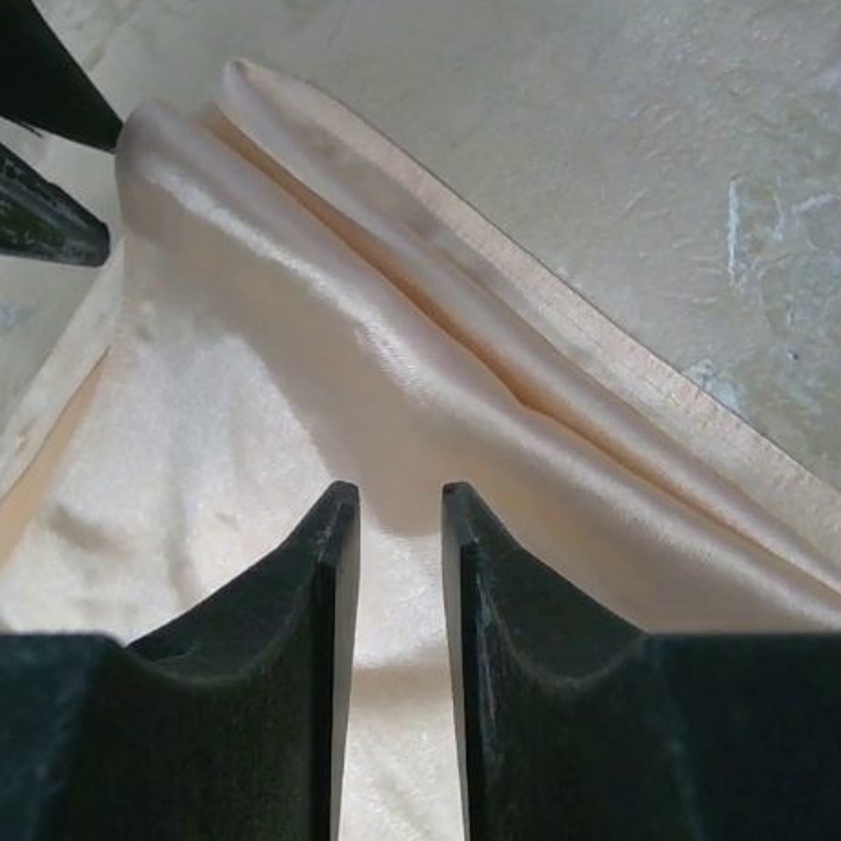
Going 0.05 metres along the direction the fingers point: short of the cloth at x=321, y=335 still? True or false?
True.
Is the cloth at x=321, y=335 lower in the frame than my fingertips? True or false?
False.
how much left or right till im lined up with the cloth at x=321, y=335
Probably 0.022 metres left.
